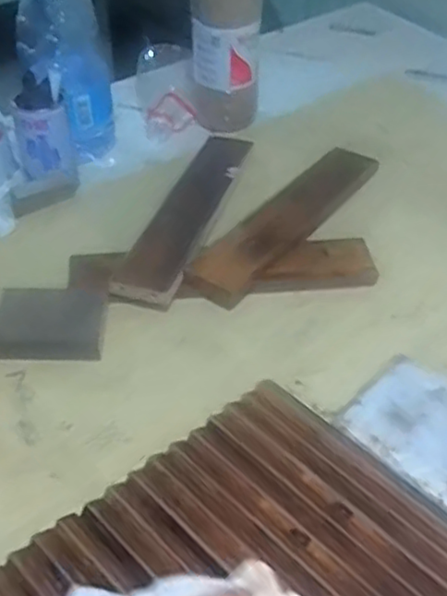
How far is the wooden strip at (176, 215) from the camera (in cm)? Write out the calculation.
Endpoints: (222, 137), (135, 303)
Real size ≈ 20.5 cm
Size in pixels = sqrt((222 - 135)^2 + (303 - 137)^2) = 187 px
Focal length ≈ 680 px
Distance from the camera = focal length * real size / size in pixels = 680 * 20.5 / 187 = 74.5 cm
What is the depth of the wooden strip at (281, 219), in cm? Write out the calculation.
Endpoints: (179, 292), (371, 259)
Real size ≈ 21.0 cm
Size in pixels = sqrt((371 - 179)^2 + (292 - 259)^2) = 195 px
Distance from the camera = focal length * real size / size in pixels = 680 * 21.0 / 195 = 73.2 cm
